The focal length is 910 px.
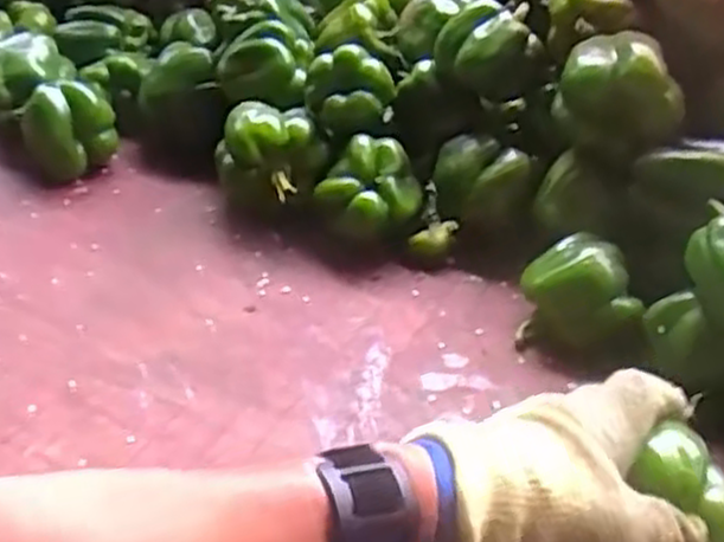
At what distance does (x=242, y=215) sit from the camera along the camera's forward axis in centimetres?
71.3

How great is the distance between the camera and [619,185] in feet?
2.063

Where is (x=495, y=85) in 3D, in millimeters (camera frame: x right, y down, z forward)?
(105, -146, 711)

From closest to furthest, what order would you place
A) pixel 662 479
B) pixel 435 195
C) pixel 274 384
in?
pixel 662 479 → pixel 274 384 → pixel 435 195

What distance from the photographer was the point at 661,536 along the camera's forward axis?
1.321 feet

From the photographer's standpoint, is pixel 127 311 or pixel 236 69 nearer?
pixel 127 311

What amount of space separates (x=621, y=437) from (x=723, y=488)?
6.6 centimetres

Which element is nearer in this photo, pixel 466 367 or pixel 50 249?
pixel 466 367

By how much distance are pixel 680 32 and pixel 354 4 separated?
0.278 meters

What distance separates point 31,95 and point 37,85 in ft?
0.051

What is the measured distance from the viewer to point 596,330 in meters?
0.601

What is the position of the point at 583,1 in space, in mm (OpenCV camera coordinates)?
(165, -201, 673)

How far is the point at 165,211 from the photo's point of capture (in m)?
0.752

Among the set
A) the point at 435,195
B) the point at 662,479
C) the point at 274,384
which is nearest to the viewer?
the point at 662,479

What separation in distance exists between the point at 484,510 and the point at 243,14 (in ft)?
1.816

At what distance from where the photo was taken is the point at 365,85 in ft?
2.320

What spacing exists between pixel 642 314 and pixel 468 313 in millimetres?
124

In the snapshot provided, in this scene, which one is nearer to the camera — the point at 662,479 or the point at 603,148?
the point at 662,479

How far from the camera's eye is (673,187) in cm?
60.8

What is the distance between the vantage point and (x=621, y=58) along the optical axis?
2.033ft

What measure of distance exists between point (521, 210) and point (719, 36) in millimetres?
187

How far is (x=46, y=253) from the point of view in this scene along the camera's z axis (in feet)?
2.264

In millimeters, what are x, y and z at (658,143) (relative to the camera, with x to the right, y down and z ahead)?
(202, -87, 612)
